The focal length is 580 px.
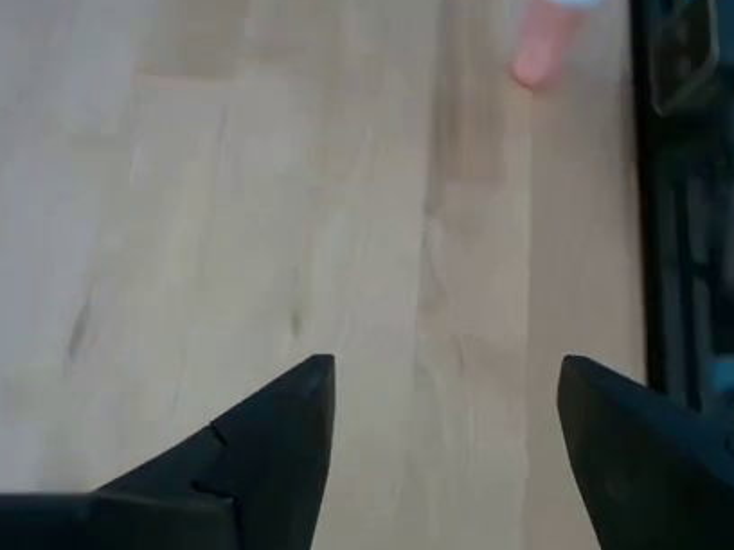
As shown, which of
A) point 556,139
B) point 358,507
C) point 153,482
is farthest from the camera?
point 556,139

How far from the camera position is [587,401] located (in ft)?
0.294

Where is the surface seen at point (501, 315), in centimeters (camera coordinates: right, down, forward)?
(5.7, 1.7, 24.2)

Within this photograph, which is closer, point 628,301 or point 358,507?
point 358,507

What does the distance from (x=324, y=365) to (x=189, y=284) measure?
0.530 ft

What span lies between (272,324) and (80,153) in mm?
120

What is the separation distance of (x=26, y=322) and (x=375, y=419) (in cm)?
14.9

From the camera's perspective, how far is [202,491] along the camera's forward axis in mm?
61

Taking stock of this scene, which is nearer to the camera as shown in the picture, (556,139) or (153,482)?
(153,482)

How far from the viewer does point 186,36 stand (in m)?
0.288

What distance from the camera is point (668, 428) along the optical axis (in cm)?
7.1

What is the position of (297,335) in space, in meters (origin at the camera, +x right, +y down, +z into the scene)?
(-0.028, 0.025, 0.241)

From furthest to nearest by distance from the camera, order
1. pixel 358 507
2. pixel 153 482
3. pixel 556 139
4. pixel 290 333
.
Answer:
1. pixel 556 139
2. pixel 290 333
3. pixel 358 507
4. pixel 153 482

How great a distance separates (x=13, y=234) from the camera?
25.7 centimetres

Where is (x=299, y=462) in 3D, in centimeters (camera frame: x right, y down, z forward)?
(-0.9, 2.7, 8.2)

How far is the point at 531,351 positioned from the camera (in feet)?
0.779

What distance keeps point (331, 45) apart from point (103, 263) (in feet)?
0.480

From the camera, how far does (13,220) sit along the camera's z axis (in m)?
0.259

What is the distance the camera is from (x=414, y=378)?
0.235m

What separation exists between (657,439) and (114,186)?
9.86 inches

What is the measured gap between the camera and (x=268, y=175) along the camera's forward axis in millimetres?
264

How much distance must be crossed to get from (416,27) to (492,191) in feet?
0.309

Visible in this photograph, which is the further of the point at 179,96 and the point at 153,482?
the point at 179,96
